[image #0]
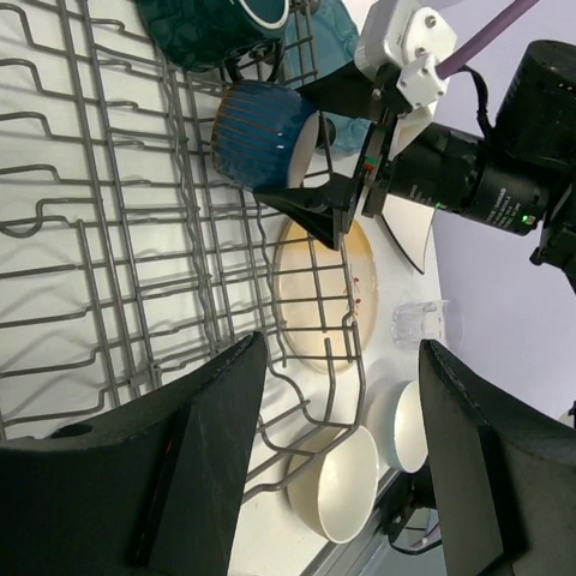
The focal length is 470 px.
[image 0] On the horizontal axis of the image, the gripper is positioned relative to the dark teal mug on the right.
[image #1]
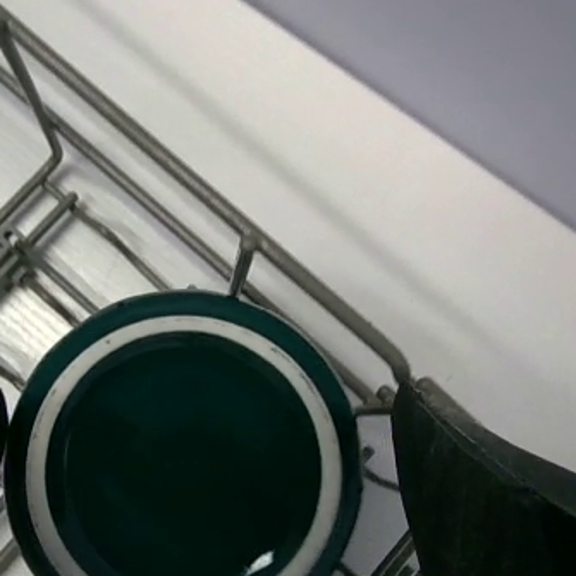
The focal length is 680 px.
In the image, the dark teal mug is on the left.
